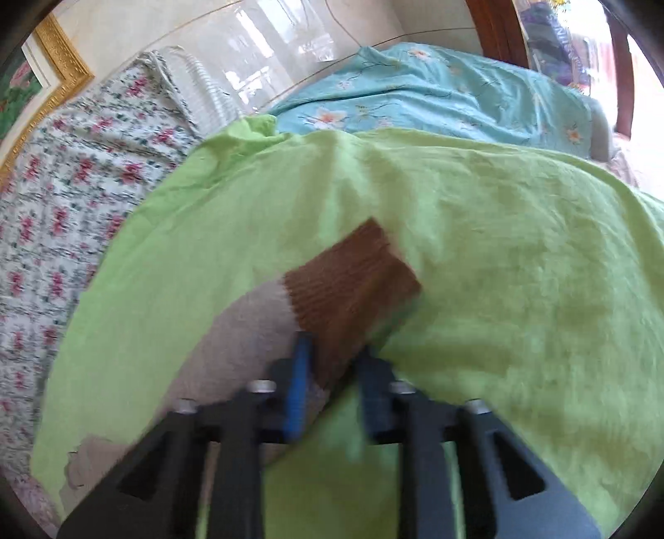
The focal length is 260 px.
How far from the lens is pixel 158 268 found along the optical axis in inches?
10.20

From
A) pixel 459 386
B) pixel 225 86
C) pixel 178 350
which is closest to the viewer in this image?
pixel 459 386

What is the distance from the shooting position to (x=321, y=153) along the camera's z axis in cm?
23.1

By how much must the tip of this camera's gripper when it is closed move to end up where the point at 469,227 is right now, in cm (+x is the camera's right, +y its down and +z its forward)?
(8.5, -6.4, 0.9)

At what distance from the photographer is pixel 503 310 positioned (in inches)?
4.21

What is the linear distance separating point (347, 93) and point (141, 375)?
72.7cm

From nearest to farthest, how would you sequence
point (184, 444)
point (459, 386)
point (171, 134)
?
point (184, 444)
point (459, 386)
point (171, 134)

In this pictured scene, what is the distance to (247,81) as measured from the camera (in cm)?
53.7

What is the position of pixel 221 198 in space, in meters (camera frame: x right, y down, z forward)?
(-0.127, -0.087, 0.272)

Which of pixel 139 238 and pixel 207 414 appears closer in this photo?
pixel 207 414

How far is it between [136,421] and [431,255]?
11.37 inches

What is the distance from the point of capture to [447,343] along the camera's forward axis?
0.108 meters

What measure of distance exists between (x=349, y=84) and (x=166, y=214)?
0.632 m

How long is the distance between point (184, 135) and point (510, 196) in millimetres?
546

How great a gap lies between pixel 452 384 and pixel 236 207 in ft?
0.797

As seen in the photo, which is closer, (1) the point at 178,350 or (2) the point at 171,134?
(1) the point at 178,350

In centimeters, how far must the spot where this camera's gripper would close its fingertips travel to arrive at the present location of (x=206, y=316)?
11.0

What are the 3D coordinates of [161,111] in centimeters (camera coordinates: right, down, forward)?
(-35.9, -34.4, 37.1)

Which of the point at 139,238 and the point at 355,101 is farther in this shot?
the point at 355,101

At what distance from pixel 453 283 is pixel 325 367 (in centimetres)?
7.9

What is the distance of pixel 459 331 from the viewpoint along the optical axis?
10.9 centimetres

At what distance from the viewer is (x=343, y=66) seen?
69.4 centimetres

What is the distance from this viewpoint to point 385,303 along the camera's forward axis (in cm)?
10.8

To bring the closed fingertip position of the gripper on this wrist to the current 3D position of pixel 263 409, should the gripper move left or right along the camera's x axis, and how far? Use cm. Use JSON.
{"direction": "left", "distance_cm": 2.2}

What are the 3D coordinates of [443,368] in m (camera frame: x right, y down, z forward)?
(0.054, 0.046, 0.106)

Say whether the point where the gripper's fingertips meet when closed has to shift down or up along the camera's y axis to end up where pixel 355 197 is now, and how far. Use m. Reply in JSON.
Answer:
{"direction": "up", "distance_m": 0.092}

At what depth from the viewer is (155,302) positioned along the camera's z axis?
227 mm
